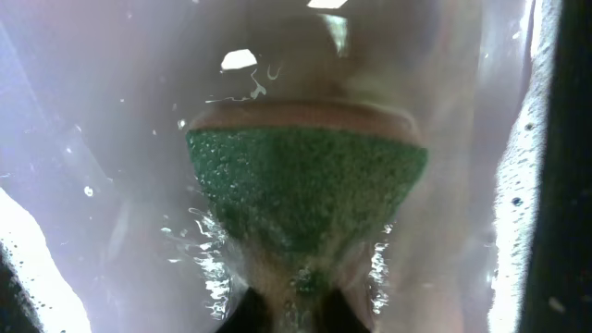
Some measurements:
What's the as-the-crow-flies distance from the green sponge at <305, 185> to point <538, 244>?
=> 8.1cm
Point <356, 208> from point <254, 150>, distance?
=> 2.9cm
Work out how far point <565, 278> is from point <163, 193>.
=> 12.4cm
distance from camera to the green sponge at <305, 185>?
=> 7.2cm
